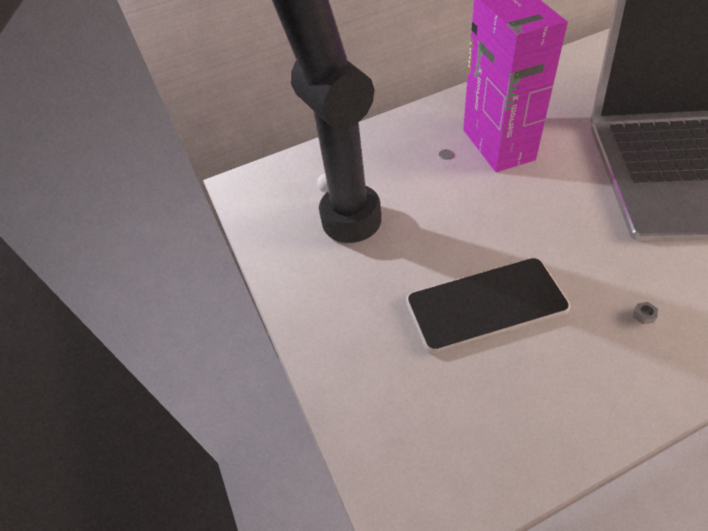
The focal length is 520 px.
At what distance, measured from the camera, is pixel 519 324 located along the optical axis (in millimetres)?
531

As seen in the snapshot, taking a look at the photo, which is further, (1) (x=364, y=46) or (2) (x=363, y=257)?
(1) (x=364, y=46)

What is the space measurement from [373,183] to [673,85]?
1.318 feet

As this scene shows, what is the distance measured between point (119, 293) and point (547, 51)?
162.2cm

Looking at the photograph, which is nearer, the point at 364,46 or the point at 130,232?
the point at 364,46

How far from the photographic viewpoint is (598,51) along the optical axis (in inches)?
32.42

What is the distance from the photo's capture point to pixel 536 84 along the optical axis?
0.59 meters

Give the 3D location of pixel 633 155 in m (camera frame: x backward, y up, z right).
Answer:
(-0.657, 0.139, 0.351)

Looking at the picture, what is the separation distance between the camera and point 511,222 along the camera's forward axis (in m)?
0.63

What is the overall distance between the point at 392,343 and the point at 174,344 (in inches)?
49.68

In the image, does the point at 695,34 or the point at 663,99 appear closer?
the point at 695,34

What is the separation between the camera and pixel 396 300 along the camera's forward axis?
57.3 centimetres

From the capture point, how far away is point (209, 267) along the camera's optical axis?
181.7 cm

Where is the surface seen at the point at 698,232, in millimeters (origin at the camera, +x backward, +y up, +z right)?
(-576, 37, 380)

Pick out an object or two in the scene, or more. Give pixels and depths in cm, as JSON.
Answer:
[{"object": "box", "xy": [511, 78], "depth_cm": 57.1}, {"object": "phone", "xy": [486, 304], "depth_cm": 54.9}, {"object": "nut", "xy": [643, 317], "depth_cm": 52.0}]

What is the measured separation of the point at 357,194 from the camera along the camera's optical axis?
1.934 ft

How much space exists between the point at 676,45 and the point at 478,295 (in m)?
0.41

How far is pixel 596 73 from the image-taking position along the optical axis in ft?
2.59
